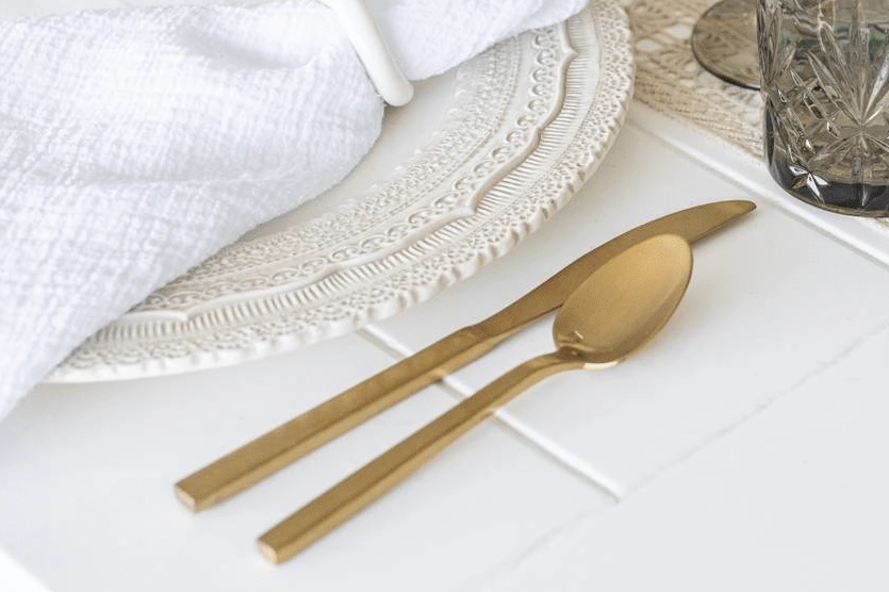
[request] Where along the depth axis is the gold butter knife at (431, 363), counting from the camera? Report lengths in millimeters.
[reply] 952
